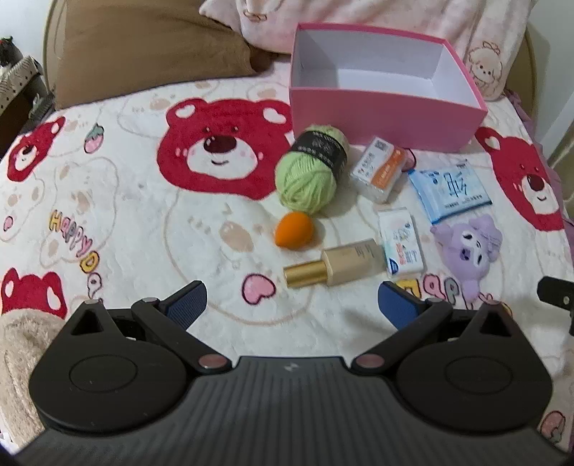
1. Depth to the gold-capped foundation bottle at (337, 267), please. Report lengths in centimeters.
Looks like 29.2cm.
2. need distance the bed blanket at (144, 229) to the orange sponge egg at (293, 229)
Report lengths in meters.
It comes to 0.219m.
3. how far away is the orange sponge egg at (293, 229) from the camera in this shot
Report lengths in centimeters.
The depth is 31.2cm.
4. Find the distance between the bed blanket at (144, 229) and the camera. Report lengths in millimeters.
351mm.
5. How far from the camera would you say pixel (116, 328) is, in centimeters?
I'd estimate 7.0cm.
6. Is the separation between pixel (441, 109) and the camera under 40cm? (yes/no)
Yes
